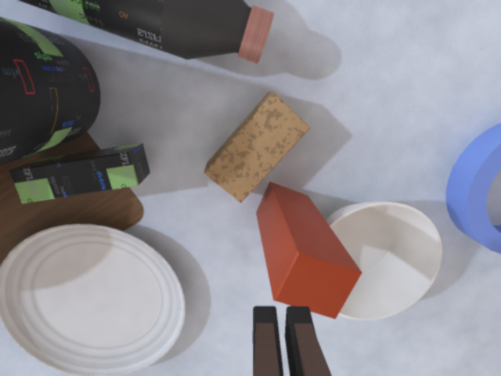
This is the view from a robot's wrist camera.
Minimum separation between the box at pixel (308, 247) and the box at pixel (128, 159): 0.087 m
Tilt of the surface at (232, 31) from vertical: 59 deg
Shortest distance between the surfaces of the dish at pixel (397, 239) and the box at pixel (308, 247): 0.005 m
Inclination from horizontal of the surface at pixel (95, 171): 0 deg
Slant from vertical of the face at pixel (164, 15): 68 deg
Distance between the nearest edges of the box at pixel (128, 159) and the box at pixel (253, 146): 0.043 m
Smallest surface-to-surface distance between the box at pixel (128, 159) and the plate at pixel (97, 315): 0.026 m
